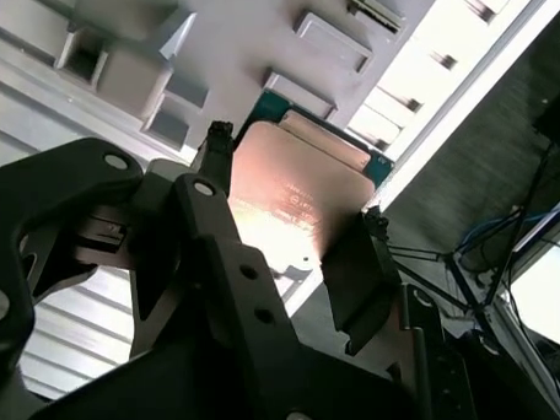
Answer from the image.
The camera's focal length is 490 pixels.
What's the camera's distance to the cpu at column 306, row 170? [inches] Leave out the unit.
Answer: 5.6
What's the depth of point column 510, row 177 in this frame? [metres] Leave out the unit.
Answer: 1.406
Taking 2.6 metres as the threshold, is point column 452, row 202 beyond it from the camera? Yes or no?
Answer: no
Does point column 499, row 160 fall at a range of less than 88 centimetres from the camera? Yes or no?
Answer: no
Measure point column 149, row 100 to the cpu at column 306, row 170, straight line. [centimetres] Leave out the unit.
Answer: 12.5
